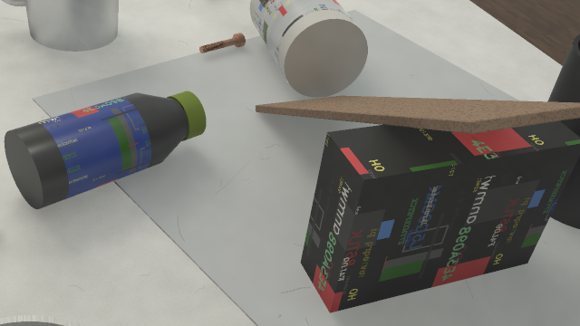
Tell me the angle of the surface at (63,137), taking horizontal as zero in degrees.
25

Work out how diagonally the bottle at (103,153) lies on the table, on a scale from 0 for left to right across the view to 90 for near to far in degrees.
42

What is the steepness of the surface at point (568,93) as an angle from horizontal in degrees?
90

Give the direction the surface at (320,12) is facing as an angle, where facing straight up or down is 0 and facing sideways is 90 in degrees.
11

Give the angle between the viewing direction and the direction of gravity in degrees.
54

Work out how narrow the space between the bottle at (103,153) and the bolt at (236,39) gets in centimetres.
10.9

